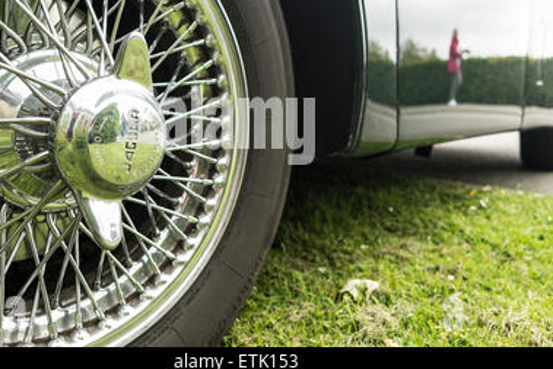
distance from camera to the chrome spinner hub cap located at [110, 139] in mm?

713

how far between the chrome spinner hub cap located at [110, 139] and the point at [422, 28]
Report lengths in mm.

434

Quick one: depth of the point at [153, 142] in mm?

737

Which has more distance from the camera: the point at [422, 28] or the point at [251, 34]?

point at [422, 28]

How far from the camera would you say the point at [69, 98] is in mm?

712

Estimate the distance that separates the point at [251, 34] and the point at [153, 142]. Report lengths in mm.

157

